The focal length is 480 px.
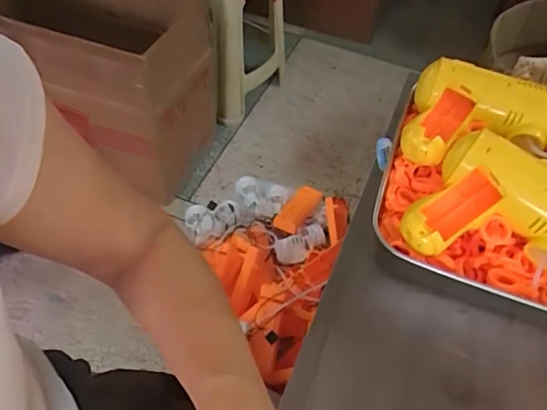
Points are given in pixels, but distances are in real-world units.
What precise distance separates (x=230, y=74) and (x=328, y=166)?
40.5 centimetres

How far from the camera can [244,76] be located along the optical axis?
4.782 feet

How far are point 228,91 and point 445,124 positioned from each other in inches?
43.92

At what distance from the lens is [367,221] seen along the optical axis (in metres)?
0.46

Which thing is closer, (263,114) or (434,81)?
(434,81)

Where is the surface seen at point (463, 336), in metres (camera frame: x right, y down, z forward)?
(0.153, 0.106, 0.387)

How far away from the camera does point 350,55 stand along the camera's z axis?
175.8 centimetres

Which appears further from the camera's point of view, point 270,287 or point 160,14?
point 160,14

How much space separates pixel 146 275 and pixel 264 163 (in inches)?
47.36

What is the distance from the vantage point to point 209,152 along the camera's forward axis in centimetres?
152.5

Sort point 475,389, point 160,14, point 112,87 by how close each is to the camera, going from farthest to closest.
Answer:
point 160,14 → point 112,87 → point 475,389

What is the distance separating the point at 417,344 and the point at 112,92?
36.87 inches

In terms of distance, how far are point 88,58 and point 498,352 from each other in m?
0.94

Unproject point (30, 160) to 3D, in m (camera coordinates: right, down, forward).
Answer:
(-0.118, -0.022, 0.238)

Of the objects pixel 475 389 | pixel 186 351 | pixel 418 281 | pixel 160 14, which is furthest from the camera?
pixel 160 14

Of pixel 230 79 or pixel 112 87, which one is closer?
pixel 112 87

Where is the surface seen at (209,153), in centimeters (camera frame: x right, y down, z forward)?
(-20.2, -16.1, 152.1)

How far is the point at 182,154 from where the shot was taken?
1388mm

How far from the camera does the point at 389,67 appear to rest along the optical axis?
1.72 metres

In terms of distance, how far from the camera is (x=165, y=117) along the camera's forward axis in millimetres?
1220

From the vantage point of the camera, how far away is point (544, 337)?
1.286ft

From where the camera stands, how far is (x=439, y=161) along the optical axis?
16.76 inches
